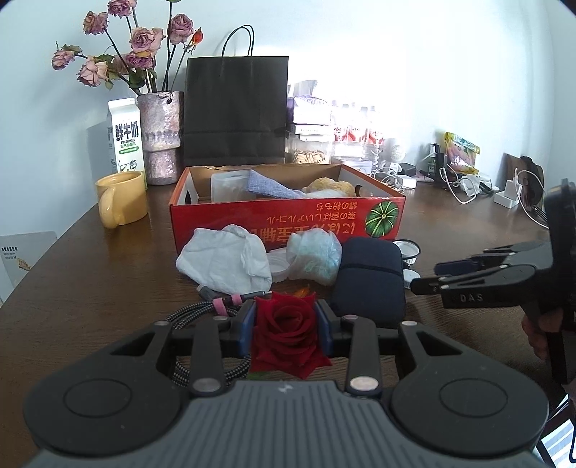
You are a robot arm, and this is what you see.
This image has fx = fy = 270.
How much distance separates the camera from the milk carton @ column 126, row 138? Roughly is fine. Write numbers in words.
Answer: five hundred eleven millimetres
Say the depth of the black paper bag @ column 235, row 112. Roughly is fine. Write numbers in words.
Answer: five hundred ninety-six millimetres
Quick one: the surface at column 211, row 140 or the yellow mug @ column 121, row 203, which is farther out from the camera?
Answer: the surface at column 211, row 140
